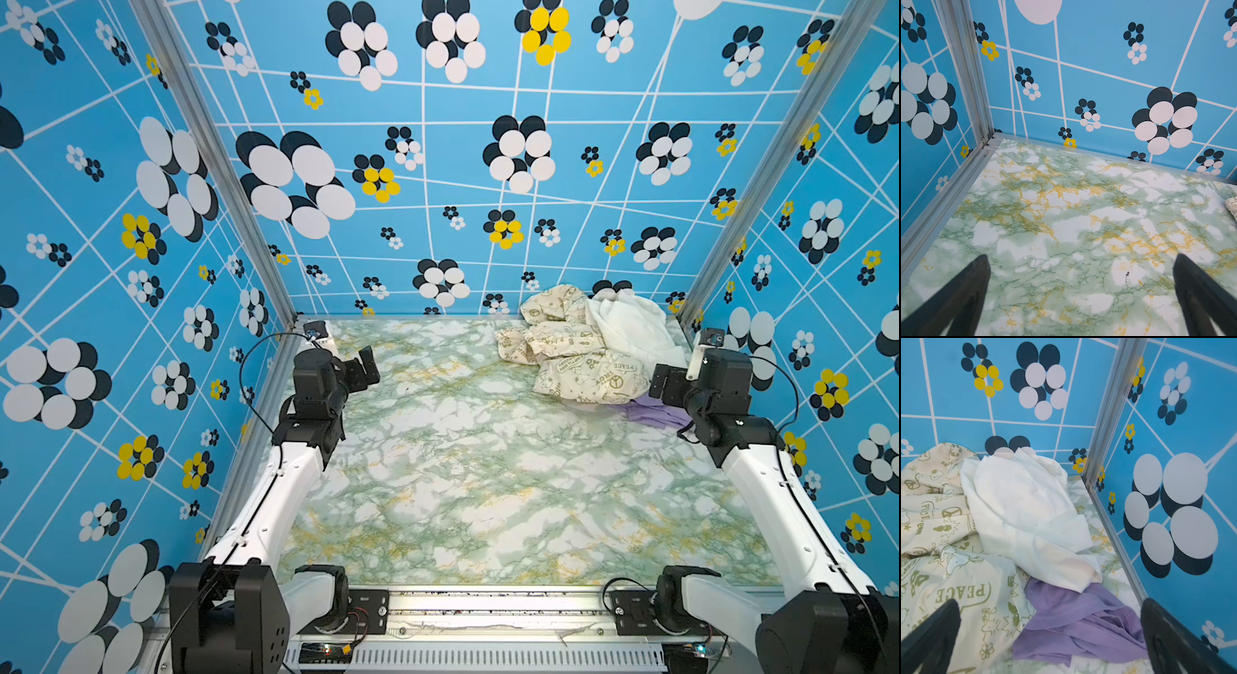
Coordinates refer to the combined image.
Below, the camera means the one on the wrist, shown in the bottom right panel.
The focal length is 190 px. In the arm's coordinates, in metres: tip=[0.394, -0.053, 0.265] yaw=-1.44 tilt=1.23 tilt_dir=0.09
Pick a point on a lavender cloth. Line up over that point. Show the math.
Lavender cloth: at (1080, 625)
Going straight down, the gripper lands at: (1025, 662)
Gap right in the picture: about 0.078 m
Gap up in the picture: about 0.037 m
Picture right, in the arm's axes = (cos(yaw), sin(yaw)) = (cos(-1.44), sin(-1.44)) = (0.130, -0.991)
Picture up, in the arm's axes = (-sin(yaw), cos(yaw)) = (0.991, 0.130)
Move = gap right * picture right + gap up * picture up = 0.078 * (0.130, -0.991) + 0.037 * (0.991, 0.130) = (0.047, -0.072) m
Goal = tip + move = (0.394, -0.053) + (0.047, -0.072) = (0.441, -0.125) m
Distance to move = sqrt(0.047^2 + (-0.072)^2) = 0.086 m
Lined up to begin with (within 0.02 m)? 0.086 >= 0.02, so no
